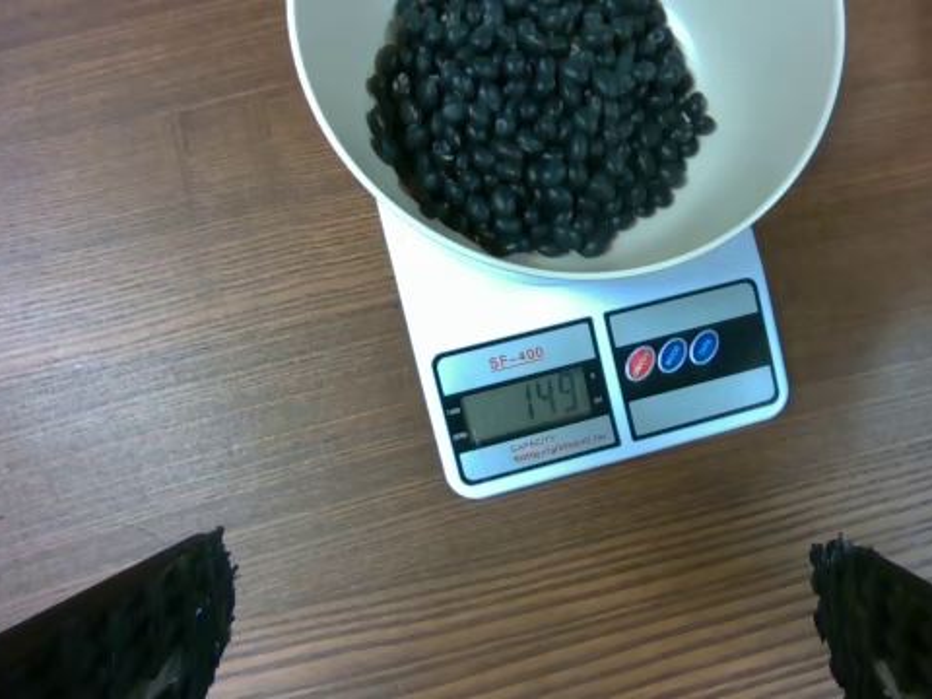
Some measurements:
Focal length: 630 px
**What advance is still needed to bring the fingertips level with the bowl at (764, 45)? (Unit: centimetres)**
Looks like 18.1 cm.

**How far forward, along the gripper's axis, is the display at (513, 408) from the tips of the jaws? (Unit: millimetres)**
Approximately 152 mm.

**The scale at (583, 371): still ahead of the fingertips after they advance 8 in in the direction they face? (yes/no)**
No

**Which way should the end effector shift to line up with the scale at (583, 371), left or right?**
Pretty sure it's right.

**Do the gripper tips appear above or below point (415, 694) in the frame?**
The gripper tips appear above point (415, 694) in the frame.

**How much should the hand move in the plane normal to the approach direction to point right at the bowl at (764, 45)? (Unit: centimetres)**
The in-plane displacement from the gripper axis to the bowl at (764, 45) amounts to 8.1 cm right and 7.2 cm up.

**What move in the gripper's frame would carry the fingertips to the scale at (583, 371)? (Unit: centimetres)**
The TCP reaches the scale at (583, 371) after a tool-frame translation of 1.8 cm right, 5.1 cm down and 16.1 cm forward.

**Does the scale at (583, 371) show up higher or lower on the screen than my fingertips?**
The scale at (583, 371) is higher in the picture.

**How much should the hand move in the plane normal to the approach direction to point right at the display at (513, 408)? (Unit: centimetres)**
Move the gripper 1.1 cm left and 6.3 cm down.

